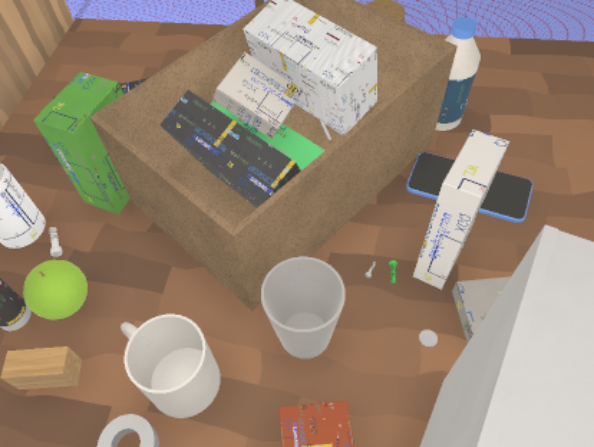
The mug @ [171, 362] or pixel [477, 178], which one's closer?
Closer: pixel [477, 178]
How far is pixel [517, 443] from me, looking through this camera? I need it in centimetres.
Roughly 25.3 cm.
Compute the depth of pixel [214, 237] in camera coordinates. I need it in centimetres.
Estimated at 54.3 cm.
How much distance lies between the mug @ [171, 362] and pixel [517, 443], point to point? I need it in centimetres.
That's roughly 42.9 cm.
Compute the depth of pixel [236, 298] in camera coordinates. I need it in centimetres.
64.2 cm or so.
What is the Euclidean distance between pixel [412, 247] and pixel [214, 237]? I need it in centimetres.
27.7 cm
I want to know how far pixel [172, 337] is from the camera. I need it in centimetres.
Roughly 57.0 cm from the viewpoint.
